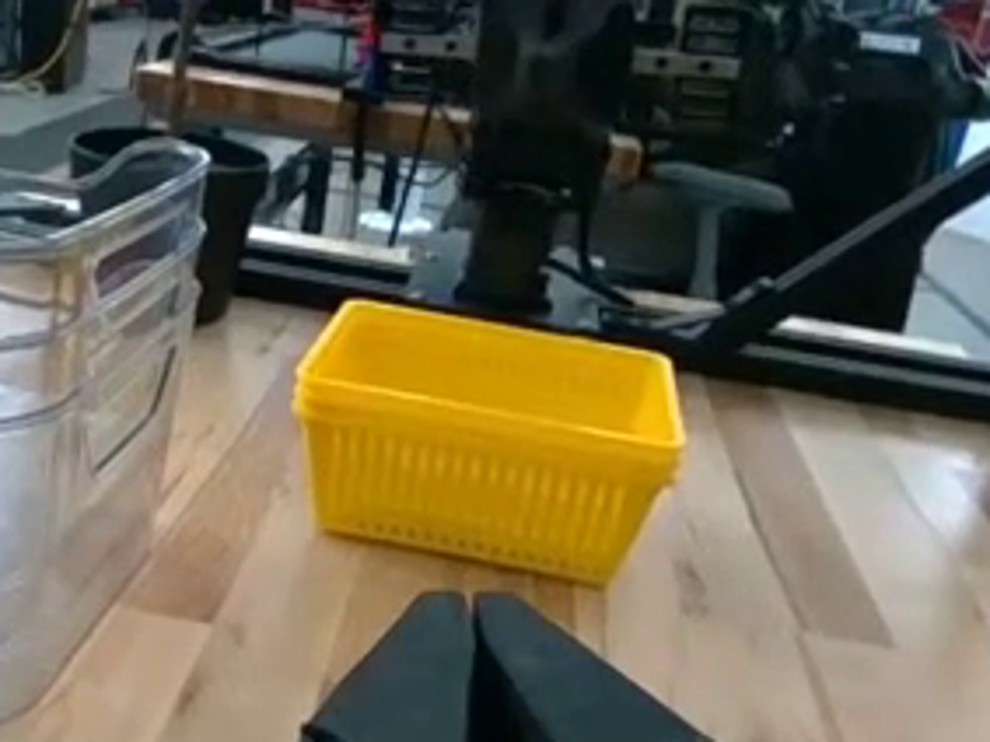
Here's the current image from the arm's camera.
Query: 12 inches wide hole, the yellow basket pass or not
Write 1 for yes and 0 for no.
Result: 1
